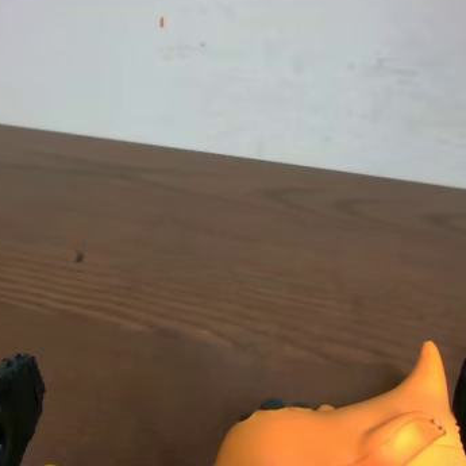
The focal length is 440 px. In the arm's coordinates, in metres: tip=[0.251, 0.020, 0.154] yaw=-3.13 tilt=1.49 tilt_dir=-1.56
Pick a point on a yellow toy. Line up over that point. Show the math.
Yellow toy: at (396, 430)
Spot straight below the gripper: below the image
Gap right in the image ≈ 0.078 m
Gap up in the image ≈ 0.052 m
Image right, in the arm's axes = (cos(yaw), sin(yaw)) = (cos(-3.13), sin(-3.13)) = (-1.000, -0.012)
Image up, in the arm's axes = (-sin(yaw), cos(yaw)) = (0.012, -1.000)
Move = gap right · image right + gap up · image up = 0.078 · (-1.000, -0.012) + 0.052 · (0.012, -1.000) = (-0.077, -0.053) m
Goal = tip + move = (0.251, 0.020) + (-0.077, -0.053) = (0.174, -0.033) m
Distance to move = √((-0.077)² + (-0.053)²) = 0.093 m
Lined up to begin with (within 0.02 m)? 0.093 ≥ 0.02, so no
